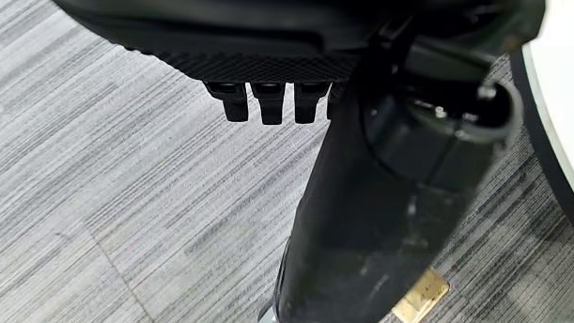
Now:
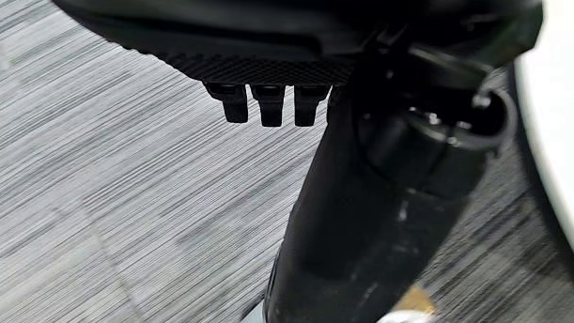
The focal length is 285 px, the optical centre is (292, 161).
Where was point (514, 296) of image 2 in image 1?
[526, 264]
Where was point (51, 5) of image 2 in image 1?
[26, 21]
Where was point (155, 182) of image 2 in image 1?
[156, 194]
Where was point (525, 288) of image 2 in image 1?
[536, 255]
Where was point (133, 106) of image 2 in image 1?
[123, 119]
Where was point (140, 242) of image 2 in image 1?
[149, 256]
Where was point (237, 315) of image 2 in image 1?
[254, 317]
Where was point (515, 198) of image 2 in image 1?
[519, 167]
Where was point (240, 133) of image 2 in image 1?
[238, 133]
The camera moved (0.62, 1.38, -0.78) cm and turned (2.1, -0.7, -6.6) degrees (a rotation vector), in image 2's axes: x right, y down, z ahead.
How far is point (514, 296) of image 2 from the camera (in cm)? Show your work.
Match in image 1: (526, 264)
Lens distortion: small
Without the rotation = (526, 264) rotated by (-2.1, 0.7, 6.6) degrees = (521, 304)
Parallax in y = 304 - 296 = 8 px, too small to triangulate
Estimated depth ~ 53.6 cm
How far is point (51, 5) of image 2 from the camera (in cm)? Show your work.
Match in image 1: (26, 21)
Lens distortion: small
Without the rotation = (26, 21) rotated by (-2.1, 0.7, 6.6) degrees = (54, 7)
Parallax in x = 54 - 51 = 3 px, too small to triangulate
Estimated depth ~ 76.3 cm
